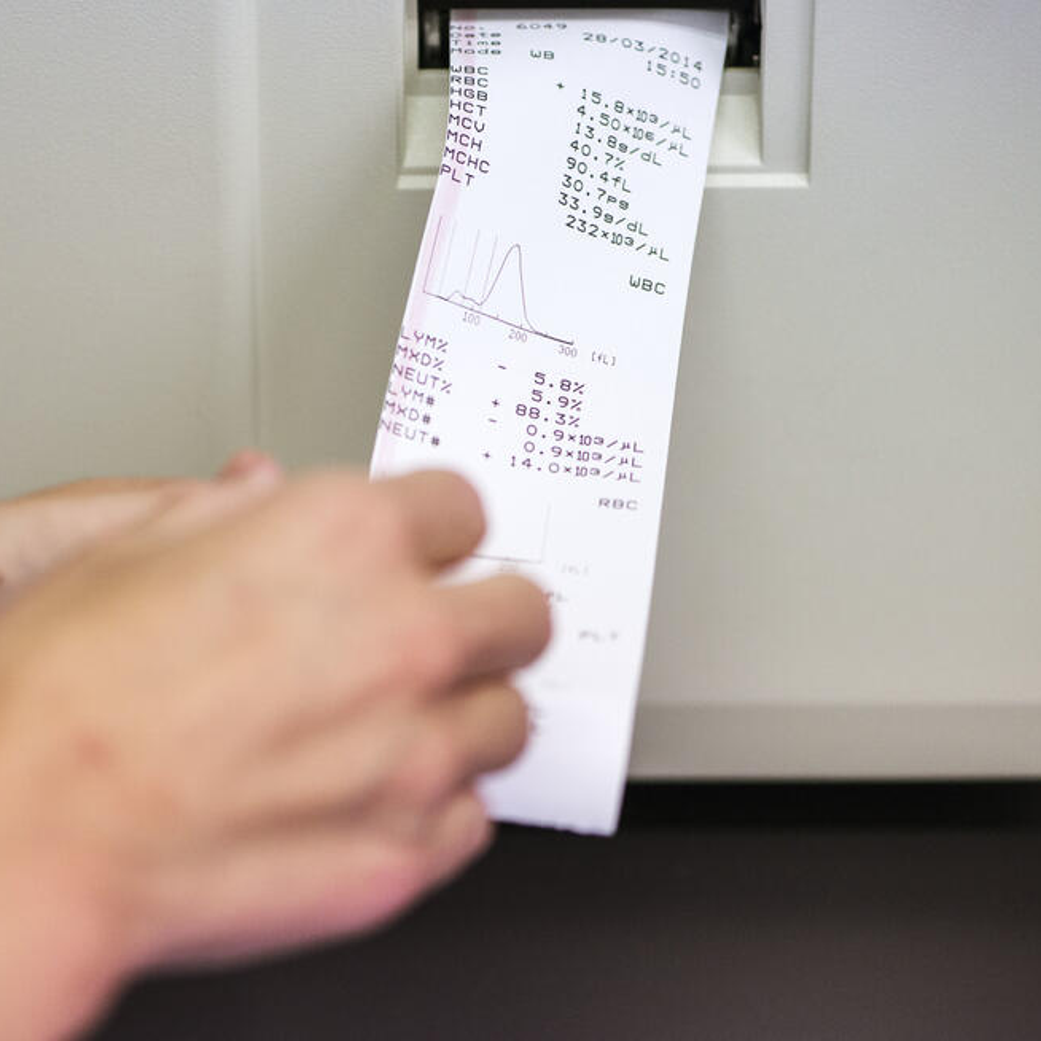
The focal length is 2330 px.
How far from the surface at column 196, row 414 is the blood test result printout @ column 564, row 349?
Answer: Close to 84 millimetres.
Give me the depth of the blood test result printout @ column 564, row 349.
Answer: 496 millimetres from the camera.
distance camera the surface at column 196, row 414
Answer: 520 millimetres.
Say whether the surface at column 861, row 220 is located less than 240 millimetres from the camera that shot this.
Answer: No.
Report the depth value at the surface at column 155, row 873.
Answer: About 349 millimetres.
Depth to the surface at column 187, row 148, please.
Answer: About 510 millimetres.
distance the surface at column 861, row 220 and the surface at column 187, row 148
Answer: I get 148 millimetres.
